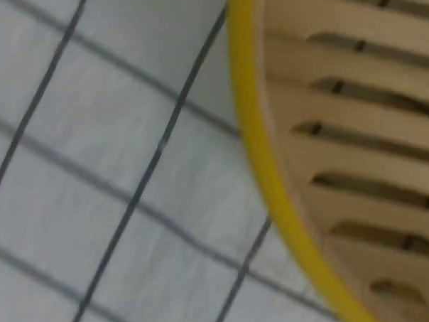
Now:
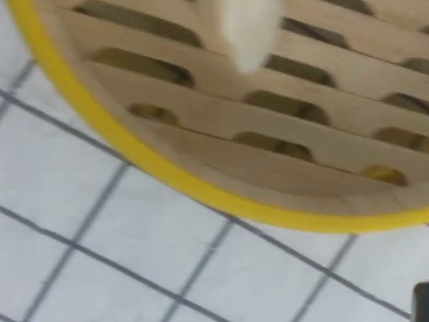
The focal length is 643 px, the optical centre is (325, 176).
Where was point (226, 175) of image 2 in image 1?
out of view
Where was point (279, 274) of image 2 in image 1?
out of view
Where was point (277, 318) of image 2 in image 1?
out of view
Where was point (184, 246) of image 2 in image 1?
out of view
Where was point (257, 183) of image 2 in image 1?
out of view
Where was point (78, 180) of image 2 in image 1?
out of view
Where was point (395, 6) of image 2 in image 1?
out of view
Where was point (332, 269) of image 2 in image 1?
out of view
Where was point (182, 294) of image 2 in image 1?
out of view
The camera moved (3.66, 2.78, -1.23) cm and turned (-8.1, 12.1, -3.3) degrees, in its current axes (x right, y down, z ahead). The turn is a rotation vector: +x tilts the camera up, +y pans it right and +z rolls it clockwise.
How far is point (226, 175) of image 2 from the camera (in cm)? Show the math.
In image 1: out of view, so can't triangulate
Depth by eye ≈ 22.2 cm
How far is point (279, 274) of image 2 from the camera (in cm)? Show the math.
In image 1: out of view, so can't triangulate
Depth by eye ≈ 27.2 cm
